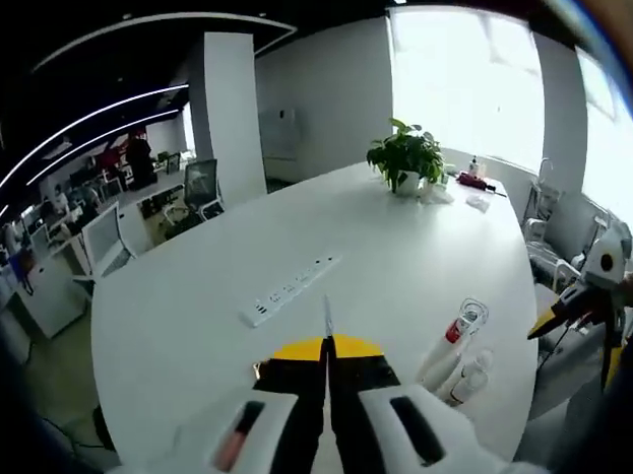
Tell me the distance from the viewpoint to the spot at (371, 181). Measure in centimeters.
It's roughly 117.8 centimeters from the lens.
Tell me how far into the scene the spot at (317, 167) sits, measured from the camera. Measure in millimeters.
It's roughly 3044 millimeters from the lens.
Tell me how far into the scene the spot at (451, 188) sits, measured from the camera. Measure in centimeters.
I'd estimate 105.7 centimeters.
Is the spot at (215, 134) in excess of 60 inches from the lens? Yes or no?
yes
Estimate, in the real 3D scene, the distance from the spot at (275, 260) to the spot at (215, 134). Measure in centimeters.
It's about 235.8 centimeters.
